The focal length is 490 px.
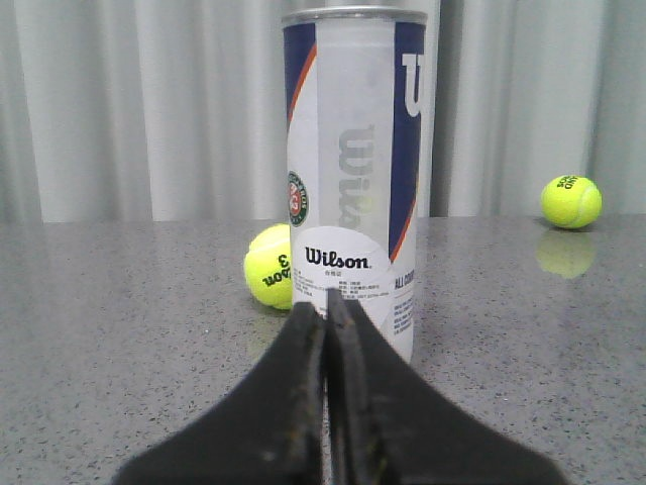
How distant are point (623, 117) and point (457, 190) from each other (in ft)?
0.81

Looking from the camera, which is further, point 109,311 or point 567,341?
point 109,311

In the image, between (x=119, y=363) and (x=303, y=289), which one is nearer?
(x=303, y=289)

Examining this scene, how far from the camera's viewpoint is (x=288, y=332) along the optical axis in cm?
10.2

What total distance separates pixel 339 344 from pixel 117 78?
2.084 feet

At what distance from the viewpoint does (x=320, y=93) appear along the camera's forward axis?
0.793ft

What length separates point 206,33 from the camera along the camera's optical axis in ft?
2.07

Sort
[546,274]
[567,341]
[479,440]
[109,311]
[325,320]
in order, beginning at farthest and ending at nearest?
[546,274]
[109,311]
[567,341]
[325,320]
[479,440]

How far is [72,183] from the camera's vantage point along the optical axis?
2.150 ft

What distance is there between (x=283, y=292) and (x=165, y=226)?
32.5 cm

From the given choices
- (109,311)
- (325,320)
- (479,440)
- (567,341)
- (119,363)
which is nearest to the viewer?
(479,440)

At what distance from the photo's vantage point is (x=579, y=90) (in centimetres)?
64.4

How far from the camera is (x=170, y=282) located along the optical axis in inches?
18.09

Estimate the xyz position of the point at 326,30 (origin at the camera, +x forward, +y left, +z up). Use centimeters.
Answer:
(23.2, -0.1, 8.8)

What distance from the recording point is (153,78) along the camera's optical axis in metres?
0.62

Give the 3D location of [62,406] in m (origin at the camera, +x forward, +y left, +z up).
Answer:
(0.283, 0.148, -0.106)

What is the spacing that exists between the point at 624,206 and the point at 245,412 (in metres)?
0.78

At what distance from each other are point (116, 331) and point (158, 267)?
0.439ft

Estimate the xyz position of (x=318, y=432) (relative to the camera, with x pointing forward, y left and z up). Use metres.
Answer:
(0.078, 0.001, -0.033)

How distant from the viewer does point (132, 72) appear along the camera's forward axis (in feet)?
2.06

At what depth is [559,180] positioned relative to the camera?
0.61m

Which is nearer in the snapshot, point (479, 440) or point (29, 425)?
point (479, 440)

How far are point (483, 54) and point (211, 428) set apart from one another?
2.127 ft
